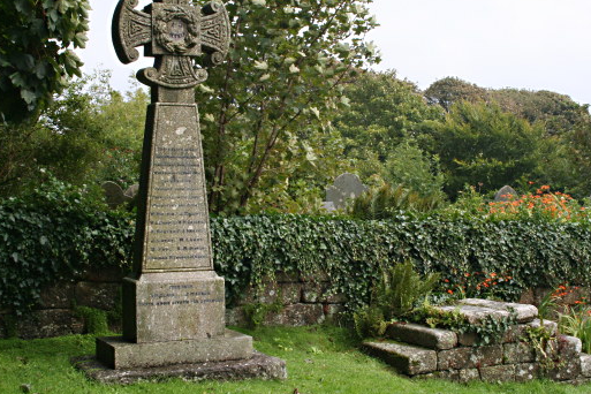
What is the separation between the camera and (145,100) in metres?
26.0

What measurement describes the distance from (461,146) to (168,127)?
2460 cm

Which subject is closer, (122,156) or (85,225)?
(85,225)

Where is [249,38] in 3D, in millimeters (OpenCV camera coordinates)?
(-555, -1913, 8296)

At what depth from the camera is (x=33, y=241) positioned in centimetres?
706

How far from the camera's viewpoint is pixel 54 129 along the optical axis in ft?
40.6

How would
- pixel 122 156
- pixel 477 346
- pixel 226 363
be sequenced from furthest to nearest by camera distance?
pixel 122 156 > pixel 477 346 > pixel 226 363

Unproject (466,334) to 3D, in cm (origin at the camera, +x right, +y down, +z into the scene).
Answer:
(194, 156, 775)

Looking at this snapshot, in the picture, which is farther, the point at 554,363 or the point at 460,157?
the point at 460,157

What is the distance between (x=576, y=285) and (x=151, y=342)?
23.3ft

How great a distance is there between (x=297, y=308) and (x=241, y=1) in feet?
12.5

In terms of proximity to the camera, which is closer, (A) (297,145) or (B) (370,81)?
(A) (297,145)

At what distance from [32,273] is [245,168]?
2.87m

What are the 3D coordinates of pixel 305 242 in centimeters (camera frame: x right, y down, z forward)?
(13, 55, 829)

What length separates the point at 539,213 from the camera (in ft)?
34.1

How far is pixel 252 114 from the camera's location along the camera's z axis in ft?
27.5

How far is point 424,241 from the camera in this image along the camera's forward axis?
9065mm

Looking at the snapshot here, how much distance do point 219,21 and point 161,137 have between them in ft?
4.51

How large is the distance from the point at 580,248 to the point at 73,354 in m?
7.48

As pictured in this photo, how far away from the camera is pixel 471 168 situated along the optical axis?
27.7 m

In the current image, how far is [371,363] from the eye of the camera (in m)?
7.52

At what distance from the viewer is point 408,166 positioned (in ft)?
67.6

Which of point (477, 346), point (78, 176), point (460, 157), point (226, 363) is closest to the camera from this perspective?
point (226, 363)
